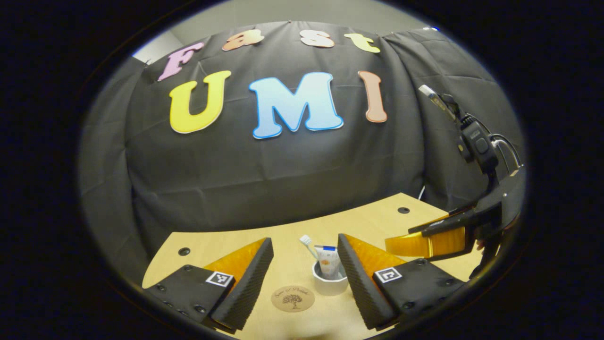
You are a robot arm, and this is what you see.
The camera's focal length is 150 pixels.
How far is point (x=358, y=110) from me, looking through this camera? 68.0 centimetres.
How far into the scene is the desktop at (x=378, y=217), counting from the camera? 57.6 centimetres.
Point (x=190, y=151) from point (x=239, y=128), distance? 28.2 centimetres.
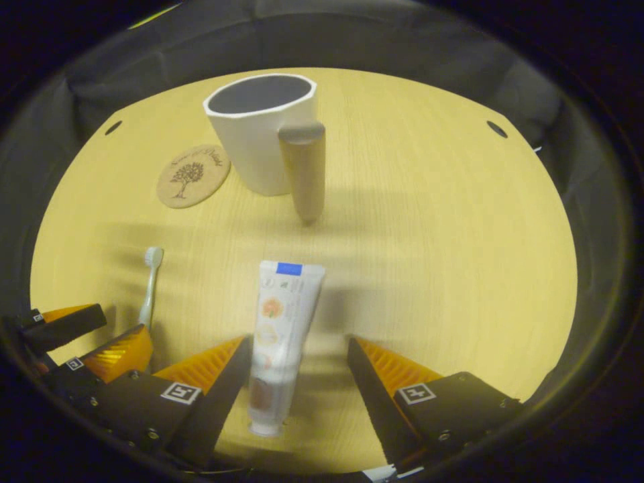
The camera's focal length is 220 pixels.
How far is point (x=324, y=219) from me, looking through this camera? 16.8 centimetres.
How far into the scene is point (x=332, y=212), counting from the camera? 17.0 centimetres.
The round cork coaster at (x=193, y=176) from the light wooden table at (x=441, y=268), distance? 23.8 centimetres.
